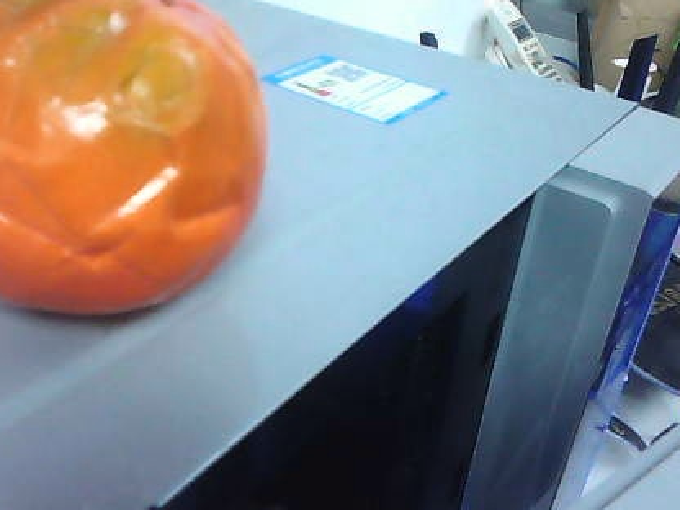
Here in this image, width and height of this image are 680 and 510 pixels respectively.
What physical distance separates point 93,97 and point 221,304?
0.202 feet

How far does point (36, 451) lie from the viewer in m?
0.13

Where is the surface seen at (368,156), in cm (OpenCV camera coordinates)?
(0.9, -3.3, 24.4)

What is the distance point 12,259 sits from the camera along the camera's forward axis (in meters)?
0.14

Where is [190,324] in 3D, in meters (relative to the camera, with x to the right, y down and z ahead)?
(-0.034, 0.016, 0.167)

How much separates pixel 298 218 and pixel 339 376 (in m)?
0.06

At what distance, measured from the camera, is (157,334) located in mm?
163

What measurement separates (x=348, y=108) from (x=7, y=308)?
0.496 ft

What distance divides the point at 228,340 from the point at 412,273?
0.05 m

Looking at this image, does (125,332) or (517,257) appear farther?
(517,257)

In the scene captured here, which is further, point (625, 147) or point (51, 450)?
point (625, 147)

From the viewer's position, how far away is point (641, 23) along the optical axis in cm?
88.4

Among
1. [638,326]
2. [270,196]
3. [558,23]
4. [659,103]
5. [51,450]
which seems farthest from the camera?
[558,23]

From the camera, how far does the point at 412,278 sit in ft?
0.63

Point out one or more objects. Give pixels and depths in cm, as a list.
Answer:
- orange (80, 128): 12.9 cm

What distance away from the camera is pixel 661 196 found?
252 millimetres

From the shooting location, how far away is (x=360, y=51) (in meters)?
0.33

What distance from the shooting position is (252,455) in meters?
0.15
